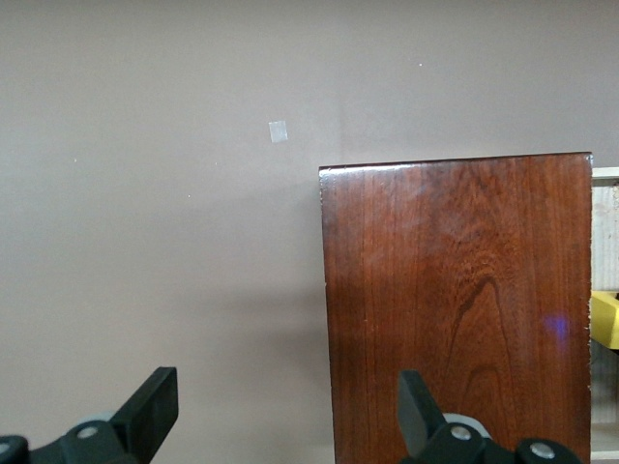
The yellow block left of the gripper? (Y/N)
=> N
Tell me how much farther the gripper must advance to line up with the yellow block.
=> approximately 22.6 cm
